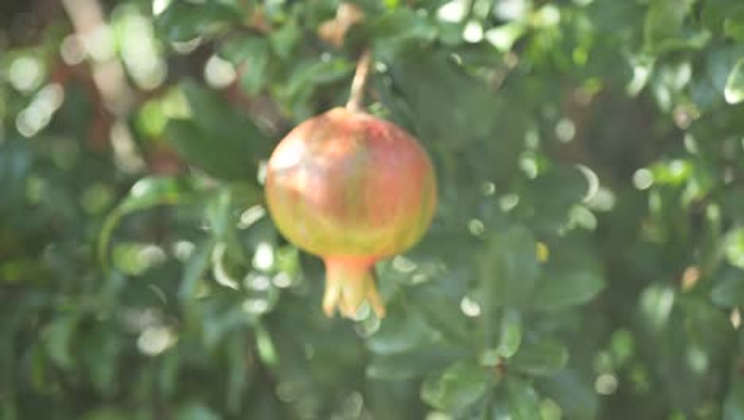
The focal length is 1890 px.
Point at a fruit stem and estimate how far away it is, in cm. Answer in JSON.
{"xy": [360, 81], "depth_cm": 89.2}
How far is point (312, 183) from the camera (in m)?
0.83
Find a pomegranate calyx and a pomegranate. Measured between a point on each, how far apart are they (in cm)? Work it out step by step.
Pomegranate calyx: at (350, 287), depth ~ 85.8 cm
Pomegranate: at (350, 199), depth ~ 82.7 cm
Offset in the image plane ~ 4.0 cm
Depth offset = 85.8 - 82.7 = 3.1 cm
Distance = sqrt(offset in the image plane**2 + depth offset**2) = sqrt(4.0**2 + 3.1**2) = 5.1 cm
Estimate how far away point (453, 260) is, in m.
0.98
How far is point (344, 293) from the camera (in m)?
0.86
